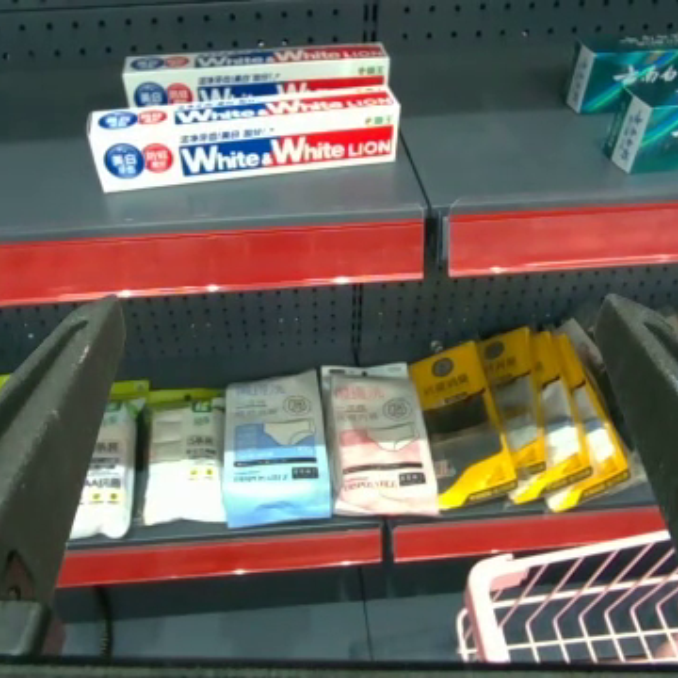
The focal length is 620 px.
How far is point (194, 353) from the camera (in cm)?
84.0
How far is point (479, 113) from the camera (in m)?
0.504
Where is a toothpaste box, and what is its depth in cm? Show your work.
Pixel: (242, 74)
Edges: (125, 83), (388, 64)
Span in the image = √((388 − 125)² + (83 − 64)²) = 264 px
Actual span ≈ 20.5 cm
Depth = focal length × actual span ÷ span in the image = 620 × 20.5 ÷ 264 = 48.1 cm
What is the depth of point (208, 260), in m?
0.389
